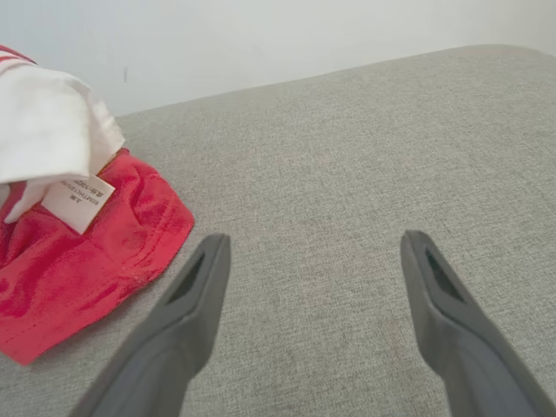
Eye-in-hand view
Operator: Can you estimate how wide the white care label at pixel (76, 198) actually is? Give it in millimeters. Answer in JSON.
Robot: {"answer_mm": 23}
